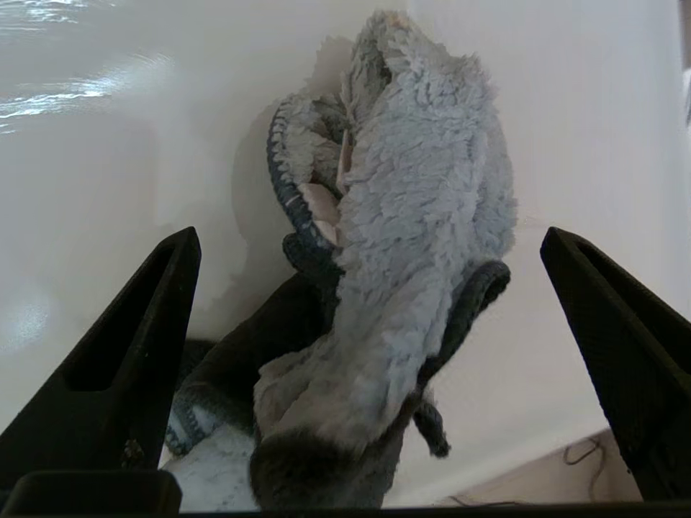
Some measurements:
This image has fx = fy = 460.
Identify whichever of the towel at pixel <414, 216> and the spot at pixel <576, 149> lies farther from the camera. the spot at pixel <576, 149>
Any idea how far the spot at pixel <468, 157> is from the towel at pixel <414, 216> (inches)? about 0.8 inches
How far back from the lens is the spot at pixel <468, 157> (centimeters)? about 10.3 centimeters
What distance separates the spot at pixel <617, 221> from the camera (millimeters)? about 175 millimeters
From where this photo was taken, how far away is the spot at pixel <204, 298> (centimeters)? about 15.6 centimeters
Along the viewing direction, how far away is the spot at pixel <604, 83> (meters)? about 0.159 meters
